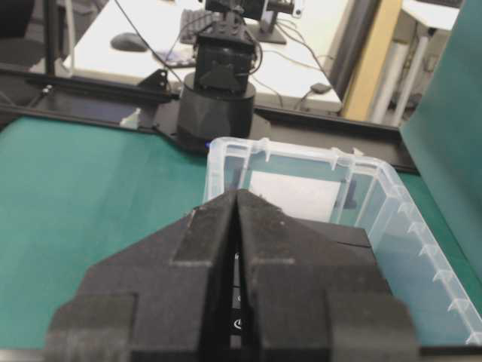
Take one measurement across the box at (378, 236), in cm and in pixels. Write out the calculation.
True size ≈ 25.8 cm
Endpoints: (229, 138), (467, 295)
Apparent size = sqrt((467 - 229)^2 + (295 - 138)^2) = 285 px
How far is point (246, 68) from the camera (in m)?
0.759
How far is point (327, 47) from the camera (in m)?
1.810
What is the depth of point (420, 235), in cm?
41.1
